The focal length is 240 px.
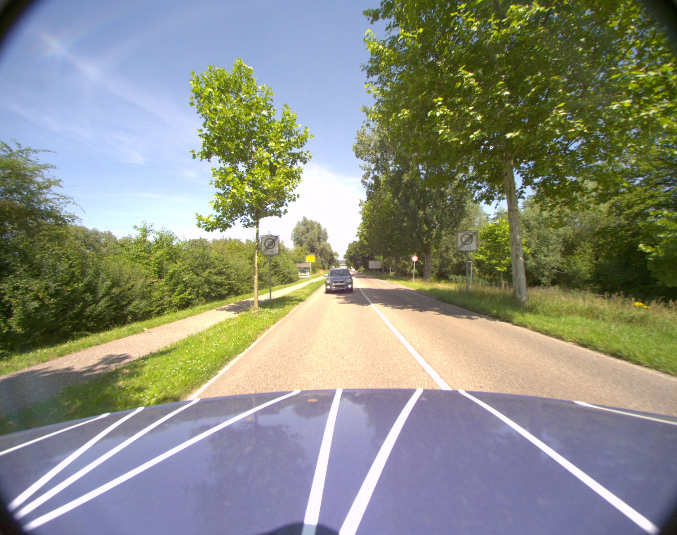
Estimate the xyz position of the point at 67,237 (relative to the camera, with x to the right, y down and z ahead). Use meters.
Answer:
(-8.59, -1.03, 7.50)

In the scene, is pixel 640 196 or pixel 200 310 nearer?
pixel 200 310

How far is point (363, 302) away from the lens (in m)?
11.4

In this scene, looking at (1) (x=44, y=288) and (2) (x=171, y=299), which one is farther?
(2) (x=171, y=299)

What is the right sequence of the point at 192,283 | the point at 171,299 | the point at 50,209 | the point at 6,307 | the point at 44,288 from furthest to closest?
the point at 192,283 → the point at 171,299 → the point at 50,209 → the point at 44,288 → the point at 6,307

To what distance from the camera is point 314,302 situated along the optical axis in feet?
39.5

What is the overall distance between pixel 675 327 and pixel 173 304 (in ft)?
51.8

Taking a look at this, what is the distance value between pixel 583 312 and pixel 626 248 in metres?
18.7

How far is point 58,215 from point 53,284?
8.36 feet

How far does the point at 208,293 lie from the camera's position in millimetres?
12988

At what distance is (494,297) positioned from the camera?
32.1 feet

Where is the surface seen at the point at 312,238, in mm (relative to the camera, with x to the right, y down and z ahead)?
(-8950, -10354, 77109)

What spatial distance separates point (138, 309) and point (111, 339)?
8.05 ft

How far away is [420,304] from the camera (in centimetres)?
1063

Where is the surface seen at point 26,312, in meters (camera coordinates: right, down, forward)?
(-6.92, 0.93, 5.25)

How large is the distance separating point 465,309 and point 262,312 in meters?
7.75

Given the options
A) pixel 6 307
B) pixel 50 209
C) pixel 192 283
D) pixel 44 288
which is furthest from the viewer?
pixel 192 283

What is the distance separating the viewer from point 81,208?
7.39 metres

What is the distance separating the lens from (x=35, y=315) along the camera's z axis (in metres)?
5.73

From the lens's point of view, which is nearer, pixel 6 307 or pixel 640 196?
pixel 6 307

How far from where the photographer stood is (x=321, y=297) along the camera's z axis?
14.1 m

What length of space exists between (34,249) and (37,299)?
2431 millimetres

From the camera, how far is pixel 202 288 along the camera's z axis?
42.2 feet
